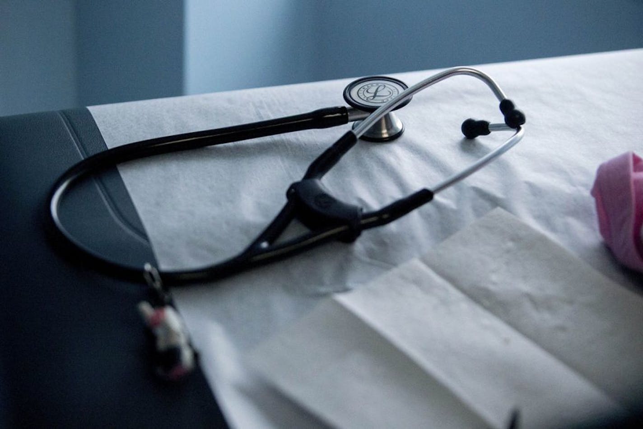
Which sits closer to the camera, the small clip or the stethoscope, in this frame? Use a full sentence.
For the small clip versus the stethoscope, closer to the camera is the small clip.
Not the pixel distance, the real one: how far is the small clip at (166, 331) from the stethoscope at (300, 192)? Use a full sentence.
distance from the small clip at (166, 331) to the stethoscope at (300, 192) is roughly 167 mm
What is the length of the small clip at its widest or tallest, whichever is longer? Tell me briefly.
Along its longest axis, the small clip measures 71 mm.
